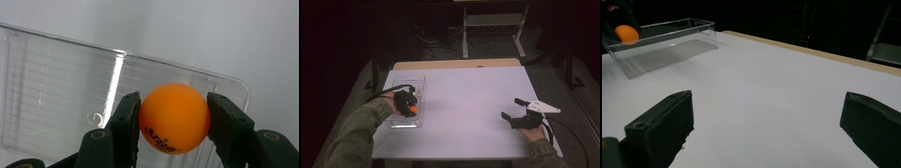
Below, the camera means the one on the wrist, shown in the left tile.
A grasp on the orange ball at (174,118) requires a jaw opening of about 0.034 metres.
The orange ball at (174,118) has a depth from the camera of 0.075 metres.
